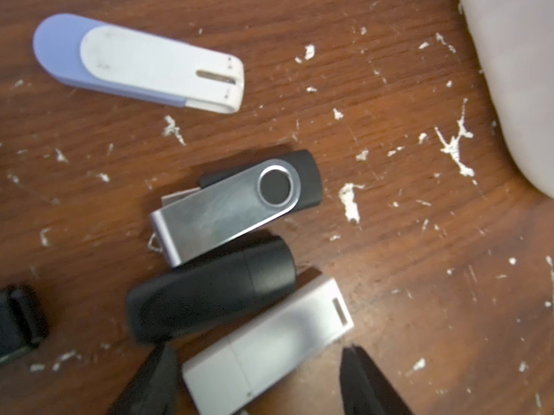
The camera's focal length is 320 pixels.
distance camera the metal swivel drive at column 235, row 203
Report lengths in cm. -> 9.6 centimeters
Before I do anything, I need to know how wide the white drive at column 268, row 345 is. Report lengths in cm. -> 2.0 centimeters
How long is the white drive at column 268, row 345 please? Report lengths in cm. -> 5.5 centimeters
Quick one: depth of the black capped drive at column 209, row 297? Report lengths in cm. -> 9.3 centimeters
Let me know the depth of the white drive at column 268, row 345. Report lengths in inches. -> 3.9 inches
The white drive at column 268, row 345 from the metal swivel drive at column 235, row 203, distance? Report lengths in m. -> 0.043 meters
